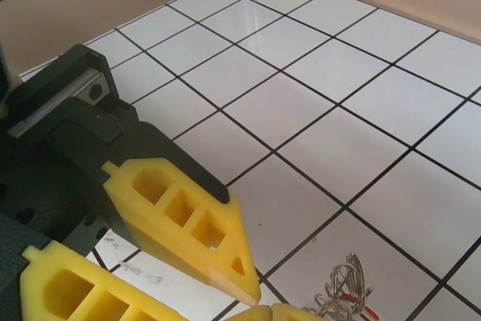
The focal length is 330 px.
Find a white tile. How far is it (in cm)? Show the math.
Position in the image: (434, 215)
Edge pixels: (385, 175), (472, 242)
Apparent size = √((472 − 385)² + (242 − 175)²) = 110 px
Physical size ≈ 9.3 cm
Distance = focal length × physical size ÷ apparent size = 330 × 9.3 ÷ 110 = 27.9 cm
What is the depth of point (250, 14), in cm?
51.7
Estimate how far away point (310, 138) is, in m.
0.355
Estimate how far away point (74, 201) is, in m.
0.120
